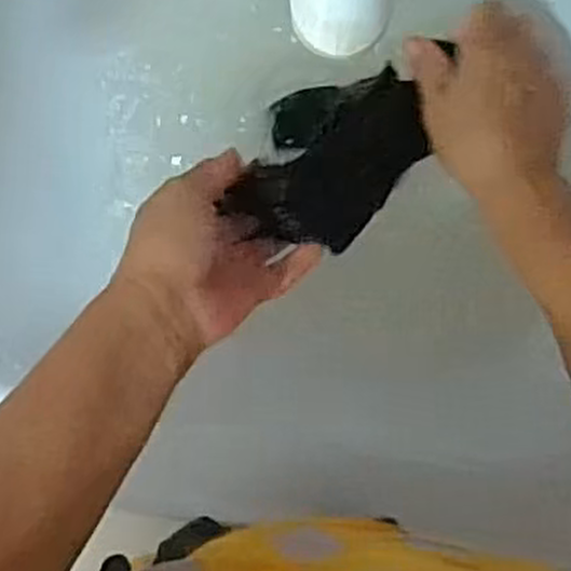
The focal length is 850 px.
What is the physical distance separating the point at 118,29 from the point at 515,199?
281 mm

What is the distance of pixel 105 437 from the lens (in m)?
0.364

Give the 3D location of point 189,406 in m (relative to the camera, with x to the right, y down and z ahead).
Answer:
(-0.056, 0.069, 0.503)

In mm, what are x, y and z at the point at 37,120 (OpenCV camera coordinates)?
(-162, -108, 542)

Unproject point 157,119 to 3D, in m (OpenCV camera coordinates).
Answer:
(-0.088, -0.114, 0.570)

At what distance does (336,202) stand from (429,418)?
0.441 feet

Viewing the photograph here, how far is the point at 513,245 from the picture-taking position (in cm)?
44.3

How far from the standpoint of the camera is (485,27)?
48.1 cm

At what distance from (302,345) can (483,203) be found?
0.137 m

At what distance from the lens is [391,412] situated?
0.505 meters

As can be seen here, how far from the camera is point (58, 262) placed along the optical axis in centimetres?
56.0

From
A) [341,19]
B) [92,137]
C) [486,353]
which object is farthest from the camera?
[92,137]

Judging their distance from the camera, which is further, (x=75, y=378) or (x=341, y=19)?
(x=75, y=378)

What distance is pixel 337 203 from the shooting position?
1.595 ft

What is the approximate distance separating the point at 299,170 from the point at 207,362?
4.94 inches

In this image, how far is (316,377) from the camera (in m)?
0.513

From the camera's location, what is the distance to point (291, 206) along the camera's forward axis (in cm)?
49.2

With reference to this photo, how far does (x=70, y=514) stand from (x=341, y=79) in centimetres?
34.1

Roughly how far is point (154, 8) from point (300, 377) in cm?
26.0

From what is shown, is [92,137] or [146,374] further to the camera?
[92,137]

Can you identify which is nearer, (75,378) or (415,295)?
(75,378)

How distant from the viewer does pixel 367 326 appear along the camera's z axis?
51.6 centimetres

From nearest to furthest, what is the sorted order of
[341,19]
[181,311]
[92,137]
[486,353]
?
[341,19]
[181,311]
[486,353]
[92,137]
